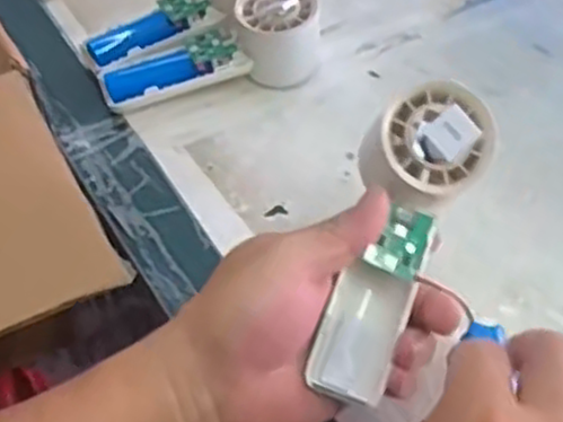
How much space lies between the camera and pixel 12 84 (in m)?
0.46

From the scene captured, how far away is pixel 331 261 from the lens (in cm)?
36.3

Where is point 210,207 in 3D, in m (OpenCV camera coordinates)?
(-0.045, -0.002, 0.508)

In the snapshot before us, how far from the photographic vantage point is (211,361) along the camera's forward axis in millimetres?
345

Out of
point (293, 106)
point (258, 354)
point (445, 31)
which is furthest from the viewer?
point (445, 31)

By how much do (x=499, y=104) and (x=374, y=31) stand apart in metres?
0.12

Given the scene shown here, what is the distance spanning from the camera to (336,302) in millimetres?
384

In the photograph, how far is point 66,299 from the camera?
40.3 centimetres

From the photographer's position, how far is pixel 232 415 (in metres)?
0.36

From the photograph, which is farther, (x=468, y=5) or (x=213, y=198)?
(x=468, y=5)

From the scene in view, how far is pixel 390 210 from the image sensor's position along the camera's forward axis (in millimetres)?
384

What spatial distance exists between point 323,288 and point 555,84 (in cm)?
31.6

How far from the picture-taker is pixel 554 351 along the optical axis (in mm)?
311

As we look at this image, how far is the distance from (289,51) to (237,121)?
6.4cm

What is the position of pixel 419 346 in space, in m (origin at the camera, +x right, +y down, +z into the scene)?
(0.065, 0.064, 0.377)

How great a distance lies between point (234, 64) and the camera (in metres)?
0.56

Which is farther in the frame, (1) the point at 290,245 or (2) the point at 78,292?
(2) the point at 78,292

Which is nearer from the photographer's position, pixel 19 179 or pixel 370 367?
pixel 370 367

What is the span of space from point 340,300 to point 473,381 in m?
0.10

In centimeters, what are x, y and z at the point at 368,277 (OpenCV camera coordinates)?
(4.2, 3.2, 39.0)

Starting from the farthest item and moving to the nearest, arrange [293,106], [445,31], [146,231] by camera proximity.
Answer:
[445,31] → [293,106] → [146,231]

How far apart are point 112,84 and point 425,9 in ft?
0.86

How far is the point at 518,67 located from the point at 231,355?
1.201 ft
